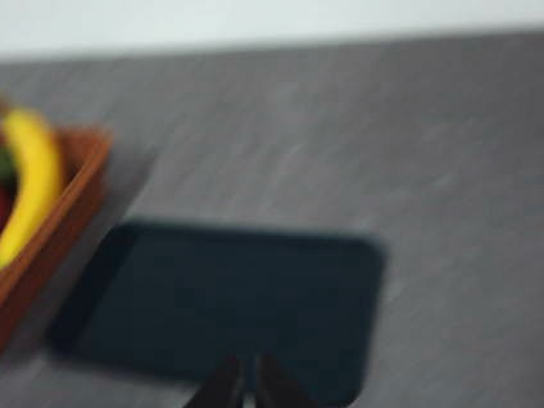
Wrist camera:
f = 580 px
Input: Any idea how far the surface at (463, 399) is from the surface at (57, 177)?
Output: 41.0 cm
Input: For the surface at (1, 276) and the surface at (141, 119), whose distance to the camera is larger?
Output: the surface at (141, 119)
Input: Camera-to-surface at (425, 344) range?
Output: 41.6 cm
